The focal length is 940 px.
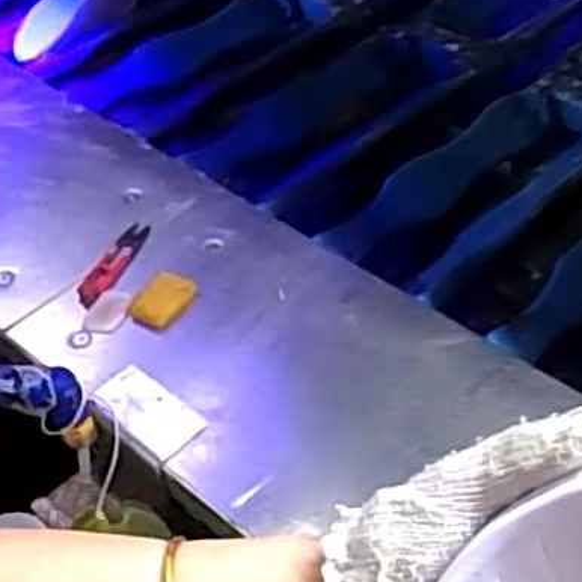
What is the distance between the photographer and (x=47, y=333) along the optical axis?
29.72 inches

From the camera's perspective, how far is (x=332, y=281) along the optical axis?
2.499ft

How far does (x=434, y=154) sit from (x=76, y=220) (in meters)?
0.368

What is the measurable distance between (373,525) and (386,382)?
352mm

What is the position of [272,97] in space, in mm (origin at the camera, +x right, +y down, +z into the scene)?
(-20, -214, 1064)

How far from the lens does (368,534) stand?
326 mm

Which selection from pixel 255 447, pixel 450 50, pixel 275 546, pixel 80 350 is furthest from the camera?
pixel 450 50

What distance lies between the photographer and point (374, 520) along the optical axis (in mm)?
328

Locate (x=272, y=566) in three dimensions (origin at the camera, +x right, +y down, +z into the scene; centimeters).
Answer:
(-0.7, 10.2, 34.3)

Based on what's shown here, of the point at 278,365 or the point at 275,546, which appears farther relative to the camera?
the point at 278,365

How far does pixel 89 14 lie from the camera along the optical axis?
121.1 cm

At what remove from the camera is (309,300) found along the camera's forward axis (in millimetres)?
751

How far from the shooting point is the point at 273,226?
0.831m

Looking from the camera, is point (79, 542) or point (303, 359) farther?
point (303, 359)

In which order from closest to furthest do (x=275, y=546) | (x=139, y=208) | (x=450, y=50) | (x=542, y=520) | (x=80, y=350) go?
(x=542, y=520)
(x=275, y=546)
(x=80, y=350)
(x=139, y=208)
(x=450, y=50)

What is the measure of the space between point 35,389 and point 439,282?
0.395 meters

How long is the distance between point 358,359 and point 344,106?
18.74 inches

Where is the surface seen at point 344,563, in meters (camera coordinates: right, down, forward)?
(0.019, 0.098, 0.332)

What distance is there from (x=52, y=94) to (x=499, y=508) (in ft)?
2.678

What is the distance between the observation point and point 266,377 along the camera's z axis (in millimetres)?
699

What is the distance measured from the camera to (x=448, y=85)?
1100 mm

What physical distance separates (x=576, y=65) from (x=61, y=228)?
0.606 m

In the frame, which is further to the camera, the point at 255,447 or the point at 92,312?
the point at 92,312
